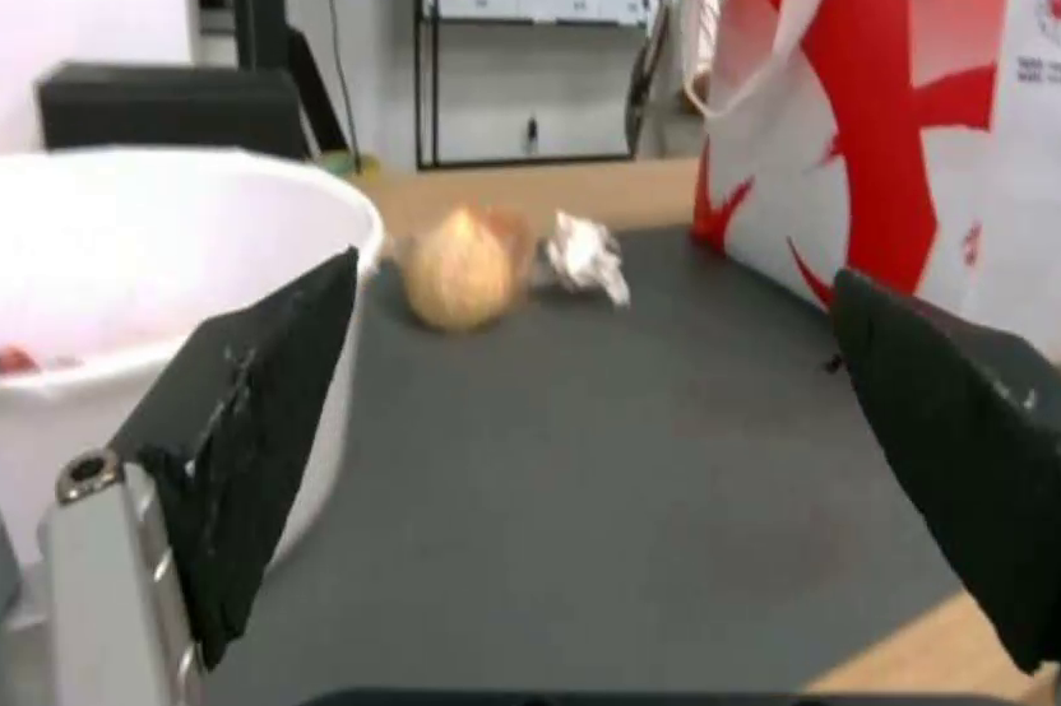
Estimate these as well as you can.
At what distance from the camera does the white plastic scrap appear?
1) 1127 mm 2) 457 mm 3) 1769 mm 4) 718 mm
2

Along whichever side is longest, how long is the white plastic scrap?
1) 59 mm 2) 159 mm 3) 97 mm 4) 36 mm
1

